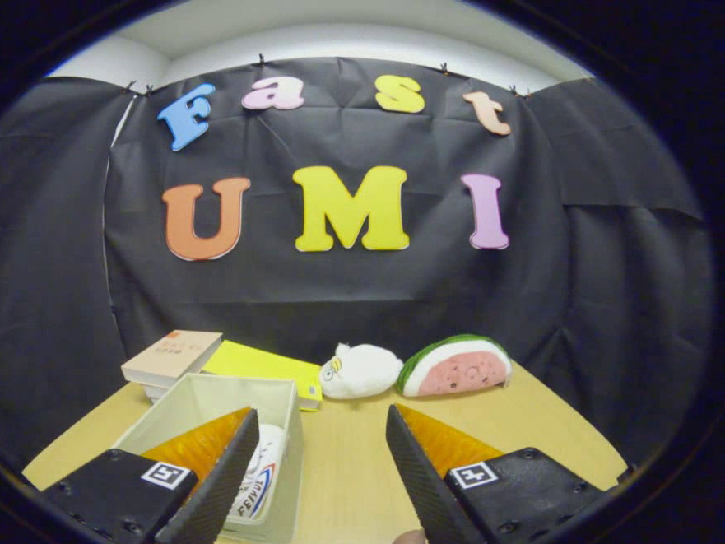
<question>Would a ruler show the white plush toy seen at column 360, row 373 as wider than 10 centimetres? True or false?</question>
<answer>True.</answer>
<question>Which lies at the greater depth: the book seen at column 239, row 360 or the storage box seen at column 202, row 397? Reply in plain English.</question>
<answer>When the book seen at column 239, row 360 and the storage box seen at column 202, row 397 are compared by camera distance, the farther is the book.</answer>
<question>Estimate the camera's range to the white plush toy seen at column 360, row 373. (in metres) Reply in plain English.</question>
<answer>In this image, the depth of the white plush toy seen at column 360, row 373 is roughly 0.533 metres.</answer>
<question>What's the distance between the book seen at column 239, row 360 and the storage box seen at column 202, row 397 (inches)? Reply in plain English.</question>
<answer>The segment joining the book seen at column 239, row 360 and the storage box seen at column 202, row 397 has a length of 6.6 inches.</answer>
